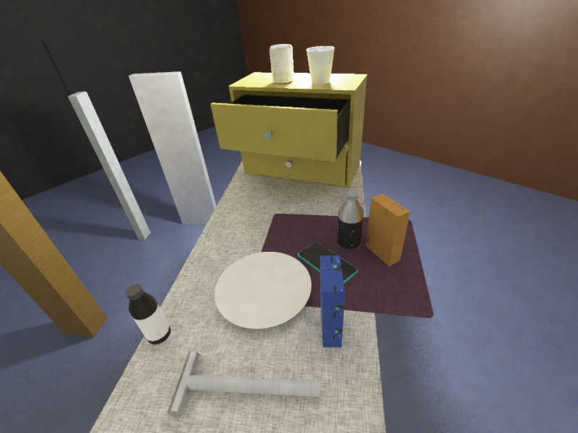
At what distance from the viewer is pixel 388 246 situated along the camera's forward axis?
77.7 centimetres

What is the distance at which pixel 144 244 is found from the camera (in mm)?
2277

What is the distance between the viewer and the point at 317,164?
1.097m

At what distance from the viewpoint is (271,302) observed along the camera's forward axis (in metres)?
0.737

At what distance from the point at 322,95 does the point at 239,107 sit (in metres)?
0.379

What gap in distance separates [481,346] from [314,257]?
1.197 meters

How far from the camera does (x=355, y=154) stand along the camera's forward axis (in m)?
1.122

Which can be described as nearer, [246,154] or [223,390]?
[223,390]

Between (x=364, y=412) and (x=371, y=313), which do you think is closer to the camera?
(x=364, y=412)

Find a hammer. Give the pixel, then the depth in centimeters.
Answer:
[233,385], 56.9 centimeters

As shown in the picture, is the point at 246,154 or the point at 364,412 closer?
the point at 364,412

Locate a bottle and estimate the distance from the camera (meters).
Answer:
[147,315], 0.617 meters

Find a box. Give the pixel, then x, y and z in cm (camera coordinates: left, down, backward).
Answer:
[331, 300], at (-7.7, 15.0, -54.3)

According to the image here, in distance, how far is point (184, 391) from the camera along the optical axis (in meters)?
0.568

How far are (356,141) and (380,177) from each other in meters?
1.813

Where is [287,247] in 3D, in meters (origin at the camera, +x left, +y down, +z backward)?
(0.005, 0.092, -0.890)

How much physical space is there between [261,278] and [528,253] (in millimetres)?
1958

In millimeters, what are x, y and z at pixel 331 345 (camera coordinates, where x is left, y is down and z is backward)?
(-89, 268, -633)

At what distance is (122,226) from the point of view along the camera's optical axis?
2478 millimetres

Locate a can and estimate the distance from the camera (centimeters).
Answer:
(282, 63), 98.8 centimeters

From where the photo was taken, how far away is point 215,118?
98.0 centimetres
